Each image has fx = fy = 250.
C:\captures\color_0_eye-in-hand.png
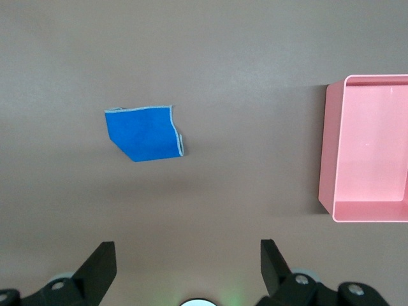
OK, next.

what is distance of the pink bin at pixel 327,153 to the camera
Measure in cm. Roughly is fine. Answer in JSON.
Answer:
{"estimate_cm": 58}
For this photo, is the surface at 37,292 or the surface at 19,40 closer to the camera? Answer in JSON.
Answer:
{"estimate": "surface at 37,292"}
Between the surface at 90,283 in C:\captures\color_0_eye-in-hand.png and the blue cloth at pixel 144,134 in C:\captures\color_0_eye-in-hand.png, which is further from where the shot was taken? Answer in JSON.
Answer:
{"estimate": "blue cloth at pixel 144,134 in C:\\captures\\color_0_eye-in-hand.png"}
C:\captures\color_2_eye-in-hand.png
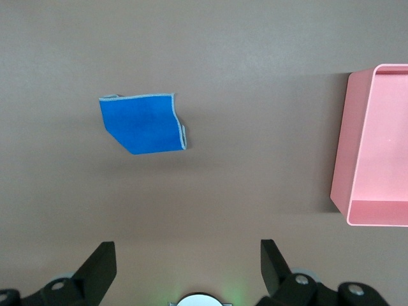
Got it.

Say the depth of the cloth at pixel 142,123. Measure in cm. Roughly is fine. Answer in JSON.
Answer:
{"estimate_cm": 56}
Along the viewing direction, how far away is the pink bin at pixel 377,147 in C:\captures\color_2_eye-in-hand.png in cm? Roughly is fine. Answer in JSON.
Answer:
{"estimate_cm": 56}
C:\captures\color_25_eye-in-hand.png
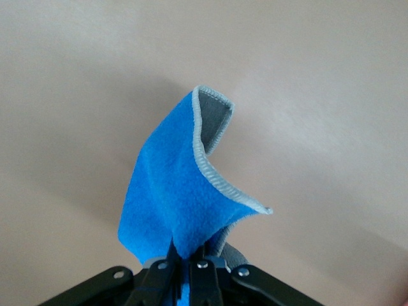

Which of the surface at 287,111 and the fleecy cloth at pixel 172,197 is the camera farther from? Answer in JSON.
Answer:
{"estimate": "surface at 287,111"}
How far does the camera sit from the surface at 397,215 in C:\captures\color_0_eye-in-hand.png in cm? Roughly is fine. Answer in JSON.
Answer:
{"estimate_cm": 57}
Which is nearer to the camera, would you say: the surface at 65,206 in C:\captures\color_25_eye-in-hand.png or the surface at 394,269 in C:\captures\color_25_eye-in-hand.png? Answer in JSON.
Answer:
{"estimate": "surface at 394,269 in C:\\captures\\color_25_eye-in-hand.png"}
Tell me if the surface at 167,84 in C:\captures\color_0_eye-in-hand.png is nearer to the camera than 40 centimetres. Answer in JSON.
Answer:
{"estimate": false}
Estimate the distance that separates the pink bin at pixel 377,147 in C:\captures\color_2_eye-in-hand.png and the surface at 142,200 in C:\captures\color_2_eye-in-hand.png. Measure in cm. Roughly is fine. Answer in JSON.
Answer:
{"estimate_cm": 57}
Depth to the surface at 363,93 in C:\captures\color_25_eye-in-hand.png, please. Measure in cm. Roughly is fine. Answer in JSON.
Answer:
{"estimate_cm": 37}
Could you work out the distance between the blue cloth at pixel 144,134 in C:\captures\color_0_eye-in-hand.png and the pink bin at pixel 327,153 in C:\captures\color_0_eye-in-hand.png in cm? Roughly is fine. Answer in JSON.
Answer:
{"estimate_cm": 45}
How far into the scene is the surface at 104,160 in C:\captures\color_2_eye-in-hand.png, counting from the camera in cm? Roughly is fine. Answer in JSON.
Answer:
{"estimate_cm": 60}
